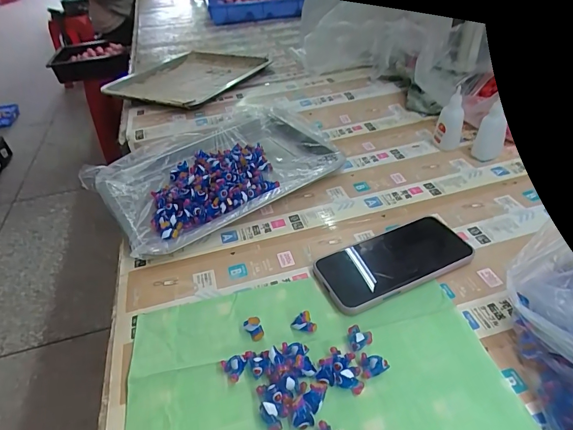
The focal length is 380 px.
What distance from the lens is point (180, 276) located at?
42.2 cm

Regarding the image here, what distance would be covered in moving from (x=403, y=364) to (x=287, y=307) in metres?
0.12

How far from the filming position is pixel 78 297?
4.678 ft

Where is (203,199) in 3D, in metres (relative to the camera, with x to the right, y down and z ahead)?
(-0.104, -0.019, 0.479)

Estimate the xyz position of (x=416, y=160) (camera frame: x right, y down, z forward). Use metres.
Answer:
(0.197, -0.083, 0.576)

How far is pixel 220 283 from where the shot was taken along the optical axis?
408 millimetres

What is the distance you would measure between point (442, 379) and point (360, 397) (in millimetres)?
71

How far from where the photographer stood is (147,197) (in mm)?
525

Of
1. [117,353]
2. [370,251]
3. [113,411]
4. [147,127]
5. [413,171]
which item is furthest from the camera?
[147,127]

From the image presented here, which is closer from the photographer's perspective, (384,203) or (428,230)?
(428,230)

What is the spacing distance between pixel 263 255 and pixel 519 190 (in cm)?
35.0

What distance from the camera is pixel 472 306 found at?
36.7 cm

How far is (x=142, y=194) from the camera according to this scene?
0.53m

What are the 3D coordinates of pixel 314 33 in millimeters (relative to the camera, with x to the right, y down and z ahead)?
(64, -415, 871)

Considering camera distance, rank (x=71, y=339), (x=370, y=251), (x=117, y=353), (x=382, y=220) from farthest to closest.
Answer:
(x=71, y=339) → (x=382, y=220) → (x=370, y=251) → (x=117, y=353)

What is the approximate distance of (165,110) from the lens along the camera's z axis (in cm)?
74.8

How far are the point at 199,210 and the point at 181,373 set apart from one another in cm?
20.5

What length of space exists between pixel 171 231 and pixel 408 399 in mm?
308

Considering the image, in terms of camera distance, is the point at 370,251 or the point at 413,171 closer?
the point at 370,251

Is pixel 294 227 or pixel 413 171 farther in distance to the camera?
pixel 413 171

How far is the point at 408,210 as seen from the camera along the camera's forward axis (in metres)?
0.49

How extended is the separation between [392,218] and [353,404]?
0.778 feet

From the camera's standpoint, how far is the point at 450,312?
1.172 feet
